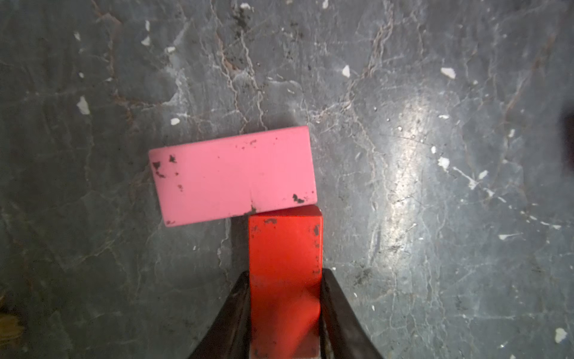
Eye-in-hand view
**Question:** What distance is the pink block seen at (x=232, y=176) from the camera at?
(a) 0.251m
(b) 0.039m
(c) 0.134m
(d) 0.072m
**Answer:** (d)

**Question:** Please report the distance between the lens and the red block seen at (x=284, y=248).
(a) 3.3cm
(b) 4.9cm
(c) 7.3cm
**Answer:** (c)

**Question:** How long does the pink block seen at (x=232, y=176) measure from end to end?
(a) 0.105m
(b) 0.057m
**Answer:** (b)

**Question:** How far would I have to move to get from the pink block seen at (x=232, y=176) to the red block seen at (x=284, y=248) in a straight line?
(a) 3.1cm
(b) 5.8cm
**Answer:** (a)

